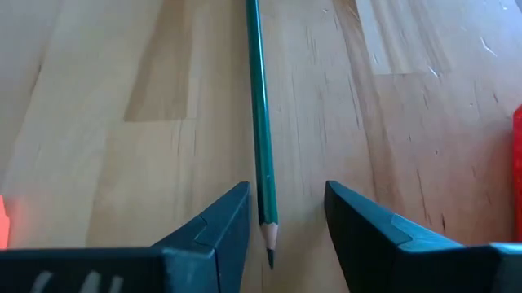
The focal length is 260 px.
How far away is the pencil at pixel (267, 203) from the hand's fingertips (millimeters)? That's about 12 millimeters.
